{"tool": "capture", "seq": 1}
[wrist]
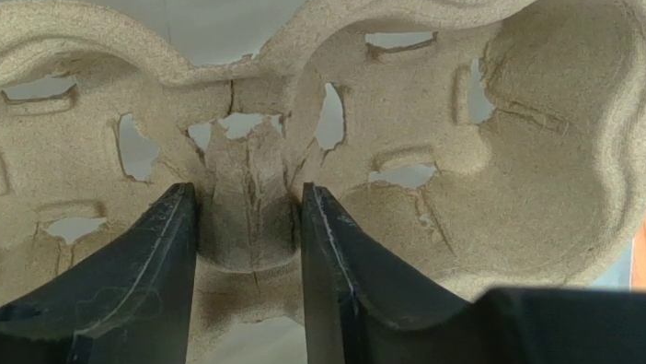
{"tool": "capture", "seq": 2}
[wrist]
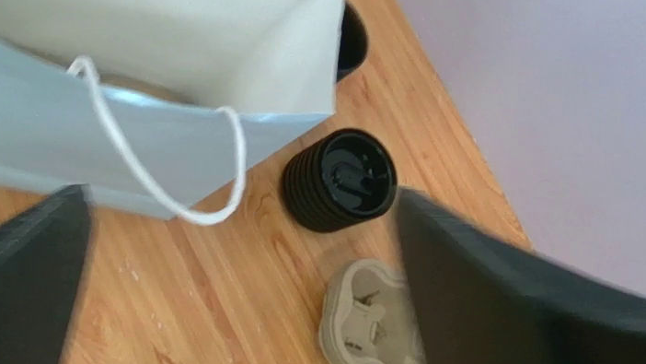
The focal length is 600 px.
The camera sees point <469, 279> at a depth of 10.3 centimeters.
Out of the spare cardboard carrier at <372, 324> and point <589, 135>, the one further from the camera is point <589, 135>.
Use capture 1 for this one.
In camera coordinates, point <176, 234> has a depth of 10.5 centimeters.
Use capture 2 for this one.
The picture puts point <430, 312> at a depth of 12.4 centimeters.
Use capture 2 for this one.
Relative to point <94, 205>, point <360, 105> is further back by 21.4 centimeters.
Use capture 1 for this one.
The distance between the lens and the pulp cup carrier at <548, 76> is 16.6 centimeters.
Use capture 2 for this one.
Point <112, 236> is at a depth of 50.9 centimeters.
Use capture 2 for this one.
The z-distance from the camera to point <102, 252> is 50.0 centimeters.
